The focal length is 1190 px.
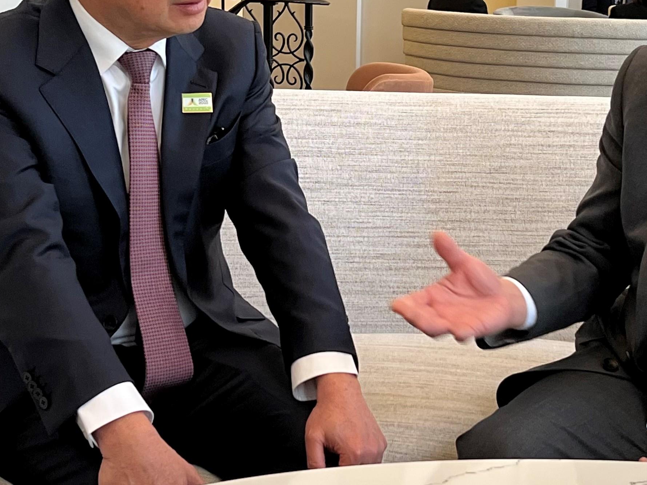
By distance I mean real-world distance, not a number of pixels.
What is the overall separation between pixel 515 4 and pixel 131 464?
1181 cm

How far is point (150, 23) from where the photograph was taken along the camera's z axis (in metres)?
1.77

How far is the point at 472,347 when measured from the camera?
96.1 inches

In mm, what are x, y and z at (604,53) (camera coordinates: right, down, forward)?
(924, -621, 3840)

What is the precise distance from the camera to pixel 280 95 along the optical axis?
8.23 feet

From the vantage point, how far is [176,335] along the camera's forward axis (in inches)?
74.2

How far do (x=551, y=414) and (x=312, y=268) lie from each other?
1.42ft

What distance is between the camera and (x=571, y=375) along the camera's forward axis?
190cm

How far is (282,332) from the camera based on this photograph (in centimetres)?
188

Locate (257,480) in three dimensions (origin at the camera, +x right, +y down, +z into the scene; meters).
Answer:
(-0.07, 0.26, 1.34)

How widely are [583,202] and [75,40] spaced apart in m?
0.85

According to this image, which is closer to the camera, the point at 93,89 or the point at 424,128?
the point at 93,89

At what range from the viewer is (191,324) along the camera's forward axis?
2.00m

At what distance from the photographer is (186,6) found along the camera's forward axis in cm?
176

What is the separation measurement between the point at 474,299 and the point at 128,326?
22.4 inches

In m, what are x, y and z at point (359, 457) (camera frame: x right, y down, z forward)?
(0.05, 0.30, 1.68)

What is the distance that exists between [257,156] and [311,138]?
50 cm

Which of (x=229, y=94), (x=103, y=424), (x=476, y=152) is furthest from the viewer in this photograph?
(x=476, y=152)

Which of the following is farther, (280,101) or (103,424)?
(280,101)

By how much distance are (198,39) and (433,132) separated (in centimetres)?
68

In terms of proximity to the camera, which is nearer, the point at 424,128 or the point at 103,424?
the point at 103,424

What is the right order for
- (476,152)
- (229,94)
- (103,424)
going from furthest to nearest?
(476,152)
(229,94)
(103,424)

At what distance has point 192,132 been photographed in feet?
6.15
